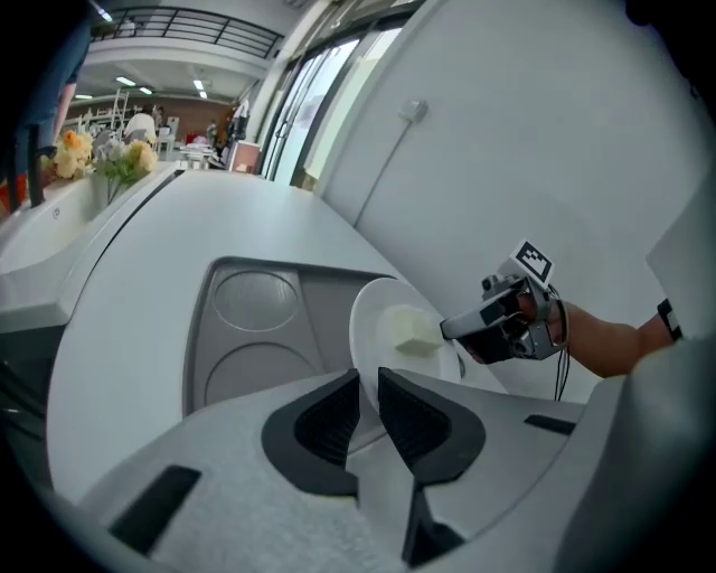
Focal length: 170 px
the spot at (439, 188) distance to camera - 46.3 centimeters.
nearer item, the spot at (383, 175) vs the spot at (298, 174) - The spot at (383, 175).
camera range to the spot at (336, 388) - 7.8 centimeters.
